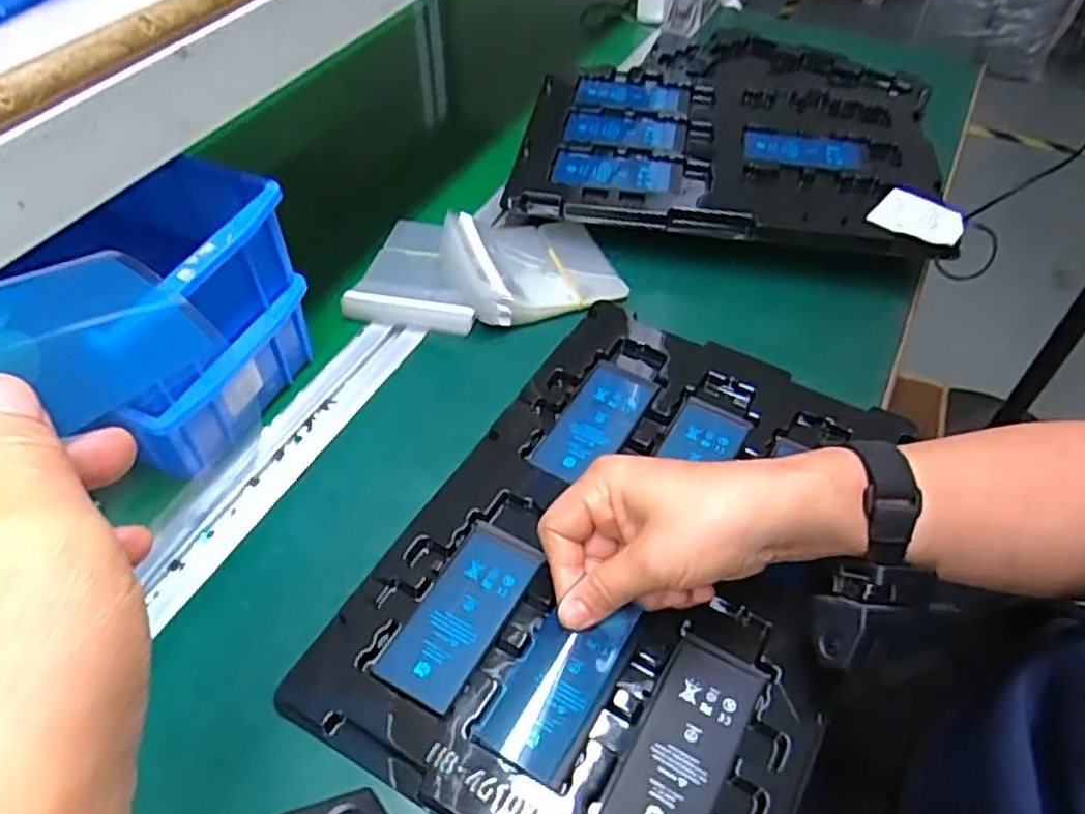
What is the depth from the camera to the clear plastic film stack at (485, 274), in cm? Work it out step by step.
Edges: (370, 263), (629, 291)
Real size across the line of sight ≈ 18.8 cm
Size in pixels = sqrt((629 - 370)^2 + (291 - 263)^2) = 261 px
Focal length ≈ 730 px
Depth = focal length * real size / size in pixels = 730 * 18.8 / 261 = 52.6 cm
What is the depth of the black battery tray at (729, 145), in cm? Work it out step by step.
Edges: (506, 185), (962, 230)
Real size across the line of sight ≈ 40.7 cm
Size in pixels = sqrt((962 - 506)^2 + (230 - 185)^2) = 458 px
Depth = focal length * real size / size in pixels = 730 * 40.7 / 458 = 64.9 cm
